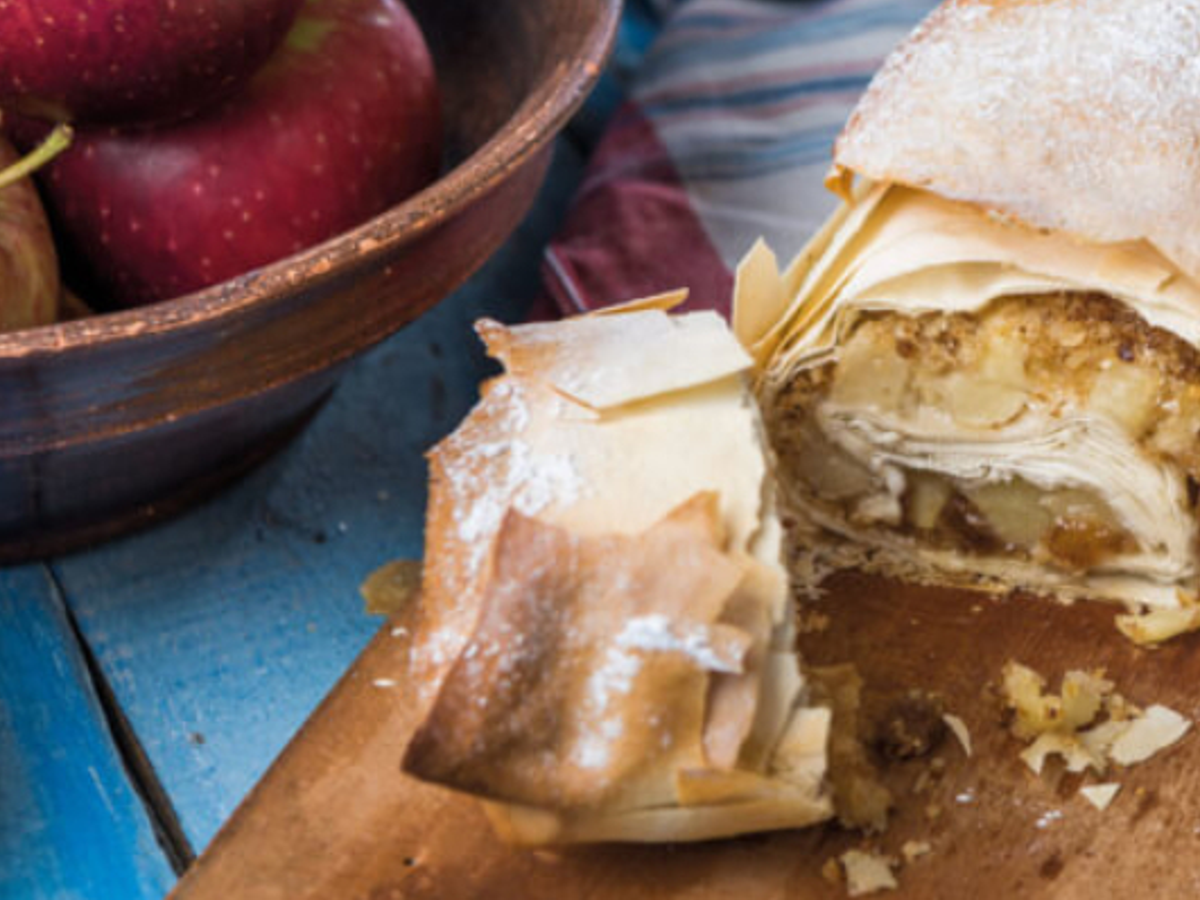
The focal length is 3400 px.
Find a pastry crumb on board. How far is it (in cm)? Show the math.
Location: (1083, 720)
Edge pixels: (1006, 704), (1178, 740)
Size in pixels = sqrt((1178 - 1006)^2 + (740 - 704)^2) = 176 px
Actual size: about 2.7 cm
Depth = focal length * actual size / size in pixels = 3400 * 2.7 / 176 = 52.2 cm
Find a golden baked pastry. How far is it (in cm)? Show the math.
Location: (615, 593)
Edge pixels: (588, 317), (636, 837)
Size in pixels = sqrt((636 - 588)^2 + (837 - 317)^2) = 522 px
Actual size: about 7.3 cm
Depth = focal length * actual size / size in pixels = 3400 * 7.3 / 522 = 47.5 cm
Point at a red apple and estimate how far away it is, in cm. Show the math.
Location: (258, 154)
Edge pixels: (73, 281), (428, 48)
Size in pixels = sqrt((428 - 73)^2 + (281 - 48)^2) = 425 px
Actual size: about 6.7 cm
Depth = focal length * actual size / size in pixels = 3400 * 6.7 / 425 = 53.6 cm
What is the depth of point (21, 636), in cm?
54.9
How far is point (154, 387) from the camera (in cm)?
50.7
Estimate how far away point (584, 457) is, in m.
0.49
